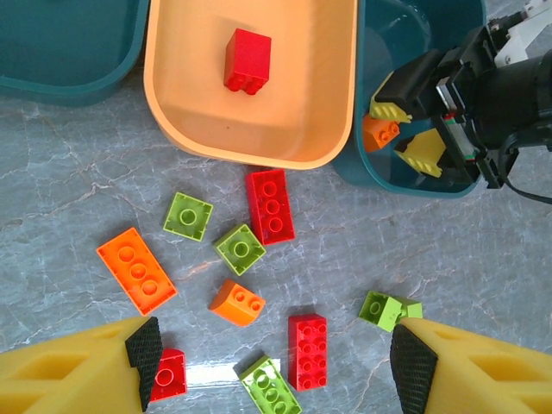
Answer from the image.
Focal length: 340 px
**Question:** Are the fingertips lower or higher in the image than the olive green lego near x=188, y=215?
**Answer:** lower

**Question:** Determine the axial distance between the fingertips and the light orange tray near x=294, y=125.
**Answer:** 264 mm

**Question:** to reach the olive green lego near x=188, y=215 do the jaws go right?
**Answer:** no

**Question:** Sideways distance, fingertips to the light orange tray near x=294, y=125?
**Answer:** 17 mm to the right

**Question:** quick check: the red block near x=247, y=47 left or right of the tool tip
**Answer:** left

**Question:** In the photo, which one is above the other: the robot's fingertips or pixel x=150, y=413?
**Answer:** the robot's fingertips

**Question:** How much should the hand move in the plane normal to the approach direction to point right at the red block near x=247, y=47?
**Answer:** 25 mm to the left; 69 mm up

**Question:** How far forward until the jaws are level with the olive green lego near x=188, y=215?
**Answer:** 175 mm

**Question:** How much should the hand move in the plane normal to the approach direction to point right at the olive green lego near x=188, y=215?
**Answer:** 71 mm to the left; 53 mm down

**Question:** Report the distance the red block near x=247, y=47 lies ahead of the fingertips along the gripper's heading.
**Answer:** 241 mm

